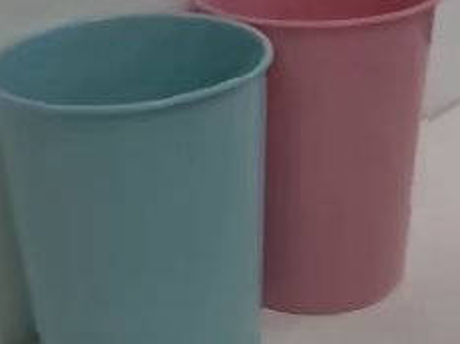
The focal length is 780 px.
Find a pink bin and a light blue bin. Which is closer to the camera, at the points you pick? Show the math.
Pink bin: pixel (339, 148), depth ≈ 51.2 cm
Light blue bin: pixel (142, 245), depth ≈ 42.2 cm
Comparison: 42.2 < 51.2
Answer: light blue bin
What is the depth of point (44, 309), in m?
0.474
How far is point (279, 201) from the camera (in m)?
0.538
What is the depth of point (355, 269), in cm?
56.6
